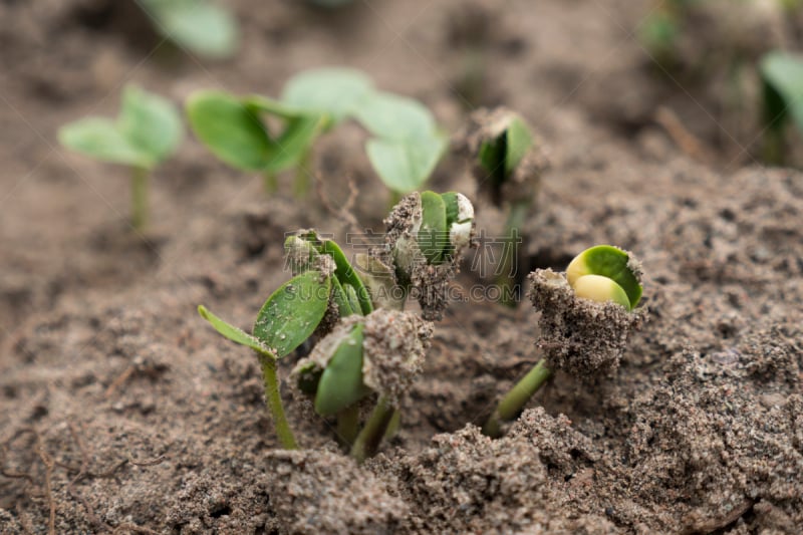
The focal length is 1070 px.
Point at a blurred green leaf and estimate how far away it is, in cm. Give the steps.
Location: (328, 91)
Endpoints: (282, 92), (372, 89)
Size in pixels = sqrt((372 - 282)**2 + (92 - 89)**2) = 90 px
Physical size ~ 2.3 cm
Distance from the camera = focal length * physical size / size in pixels = 1070 * 2.3 / 90 = 27.3 cm
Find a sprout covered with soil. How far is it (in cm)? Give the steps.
Location: (506, 176)
Endpoints: (498, 107), (514, 304)
Size in pixels = sqrt((514 - 498)**2 + (304 - 107)**2) = 198 px
Physical size ~ 4.4 cm
Distance from the camera = focal length * physical size / size in pixels = 1070 * 4.4 / 198 = 23.8 cm
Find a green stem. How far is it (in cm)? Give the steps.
Location: (511, 252)
Endpoints: (504, 304), (518, 202)
Size in pixels = sqrt((518 - 504)**2 + (304 - 202)**2) = 103 px
Physical size ~ 2.4 cm
Distance from the camera = focal length * physical size / size in pixels = 1070 * 2.4 / 103 = 24.9 cm
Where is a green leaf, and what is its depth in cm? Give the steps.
Location: (342, 376)
Endpoints: (328, 415), (361, 324)
Size in pixels = sqrt((361 - 328)**2 + (415 - 324)**2) = 97 px
Physical size ~ 1.6 cm
Distance from the camera = focal length * physical size / size in pixels = 1070 * 1.6 / 97 = 17.6 cm
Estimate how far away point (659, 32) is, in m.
0.325
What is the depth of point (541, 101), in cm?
32.5
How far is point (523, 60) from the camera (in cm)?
34.1
